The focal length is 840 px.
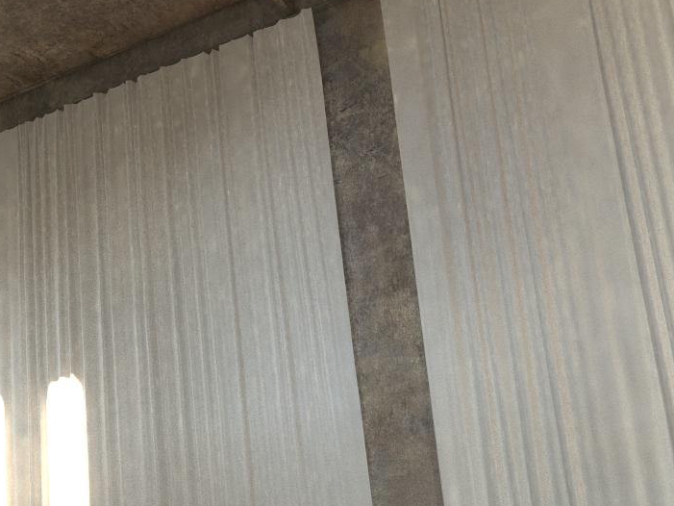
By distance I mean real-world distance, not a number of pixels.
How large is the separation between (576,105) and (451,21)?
2.07 m

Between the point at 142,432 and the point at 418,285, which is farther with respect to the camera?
the point at 142,432

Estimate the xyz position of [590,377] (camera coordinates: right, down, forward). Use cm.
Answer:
(274, 132, 892)

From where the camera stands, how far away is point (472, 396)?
9.50 meters

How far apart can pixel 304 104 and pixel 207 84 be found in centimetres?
166

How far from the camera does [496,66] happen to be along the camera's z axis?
10.6 metres

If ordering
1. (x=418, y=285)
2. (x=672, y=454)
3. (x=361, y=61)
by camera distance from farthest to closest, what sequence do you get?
1. (x=361, y=61)
2. (x=418, y=285)
3. (x=672, y=454)

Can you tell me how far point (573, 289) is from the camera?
9302 mm

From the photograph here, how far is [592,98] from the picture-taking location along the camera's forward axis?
9.92 meters

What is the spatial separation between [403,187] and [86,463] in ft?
18.9

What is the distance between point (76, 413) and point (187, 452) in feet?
6.53

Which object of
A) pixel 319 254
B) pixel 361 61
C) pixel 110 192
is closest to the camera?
pixel 319 254

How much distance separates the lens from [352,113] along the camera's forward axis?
37.9 ft

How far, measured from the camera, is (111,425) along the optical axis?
1157cm

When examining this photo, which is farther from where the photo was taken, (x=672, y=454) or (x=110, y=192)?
(x=110, y=192)

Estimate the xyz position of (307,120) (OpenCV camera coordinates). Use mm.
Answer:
(-381, -1711, 11642)

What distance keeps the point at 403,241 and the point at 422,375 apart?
173 cm

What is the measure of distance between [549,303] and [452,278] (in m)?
1.23

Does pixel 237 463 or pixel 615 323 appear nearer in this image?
pixel 615 323

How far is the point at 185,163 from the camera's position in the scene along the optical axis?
1235cm

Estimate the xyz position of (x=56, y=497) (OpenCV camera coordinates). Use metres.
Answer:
(-3.91, 3.39, 11.61)

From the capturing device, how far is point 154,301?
11897 millimetres

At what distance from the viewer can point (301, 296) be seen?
1085cm
